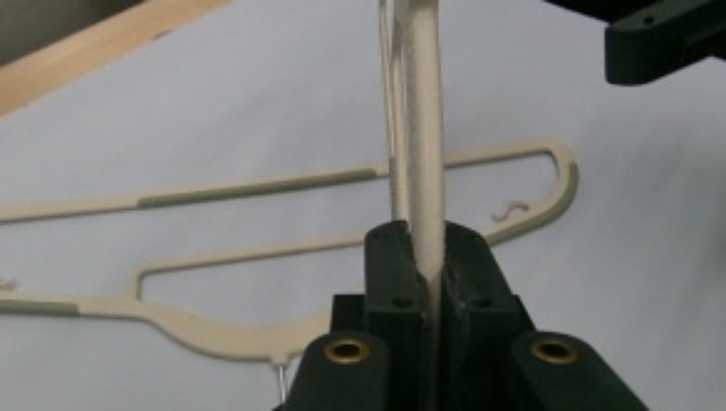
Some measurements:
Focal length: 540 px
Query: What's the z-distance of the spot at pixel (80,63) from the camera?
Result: Approximately 18.5 inches.
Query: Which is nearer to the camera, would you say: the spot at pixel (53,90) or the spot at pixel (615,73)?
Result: The spot at pixel (615,73).
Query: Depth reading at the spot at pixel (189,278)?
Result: Approximately 11.7 inches.
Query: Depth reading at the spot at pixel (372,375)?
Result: Approximately 2.6 inches.
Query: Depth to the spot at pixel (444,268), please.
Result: Approximately 3.5 inches.
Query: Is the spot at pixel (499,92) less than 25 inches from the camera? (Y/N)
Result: Y.
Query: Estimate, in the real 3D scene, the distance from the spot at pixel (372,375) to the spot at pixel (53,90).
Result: Approximately 16.8 inches.
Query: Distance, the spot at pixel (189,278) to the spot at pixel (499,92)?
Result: Approximately 10.5 inches.
